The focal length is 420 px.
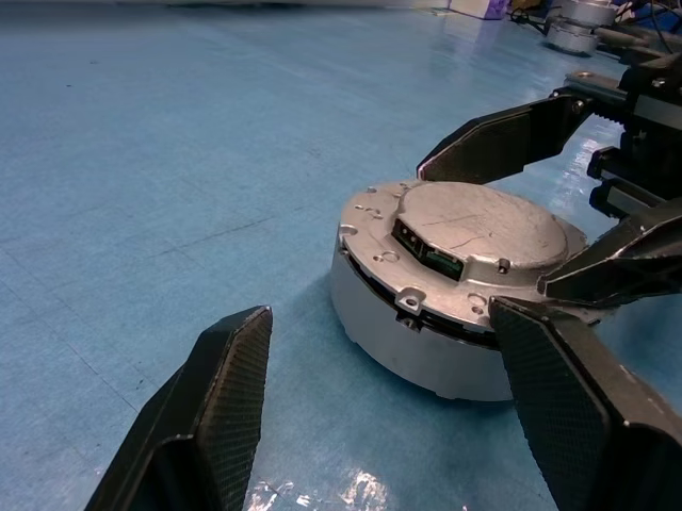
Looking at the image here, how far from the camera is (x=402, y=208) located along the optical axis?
140 millimetres

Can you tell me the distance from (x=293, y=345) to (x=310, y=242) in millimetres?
61

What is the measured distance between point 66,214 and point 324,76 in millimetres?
288

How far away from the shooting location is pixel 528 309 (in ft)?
0.303

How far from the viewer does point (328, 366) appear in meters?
0.142

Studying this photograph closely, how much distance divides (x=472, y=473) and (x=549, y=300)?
0.179 ft

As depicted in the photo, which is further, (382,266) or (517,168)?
(517,168)

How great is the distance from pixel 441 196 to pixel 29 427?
14.2 centimetres

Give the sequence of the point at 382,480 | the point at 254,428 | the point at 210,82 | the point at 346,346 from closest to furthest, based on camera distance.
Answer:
the point at 254,428, the point at 382,480, the point at 346,346, the point at 210,82

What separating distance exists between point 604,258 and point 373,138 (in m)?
0.218

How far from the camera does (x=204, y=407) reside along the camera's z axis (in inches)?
2.61

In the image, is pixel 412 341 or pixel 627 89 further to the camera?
pixel 627 89

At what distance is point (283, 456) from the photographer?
0.116m

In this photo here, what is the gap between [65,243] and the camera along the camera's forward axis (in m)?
0.164

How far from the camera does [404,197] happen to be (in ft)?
0.479

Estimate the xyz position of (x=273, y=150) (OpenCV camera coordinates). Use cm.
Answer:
(-4.2, -6.7, 25.9)

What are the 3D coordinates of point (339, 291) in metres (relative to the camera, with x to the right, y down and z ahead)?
(-0.001, 0.011, 0.142)

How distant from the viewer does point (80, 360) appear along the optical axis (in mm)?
127

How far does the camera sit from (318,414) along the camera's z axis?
12.7 cm

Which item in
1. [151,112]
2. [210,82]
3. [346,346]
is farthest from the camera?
[210,82]

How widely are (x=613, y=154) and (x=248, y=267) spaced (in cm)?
15.4

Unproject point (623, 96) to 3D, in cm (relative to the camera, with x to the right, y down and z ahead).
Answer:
(10.5, -6.1, 15.5)

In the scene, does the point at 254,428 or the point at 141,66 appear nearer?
the point at 254,428
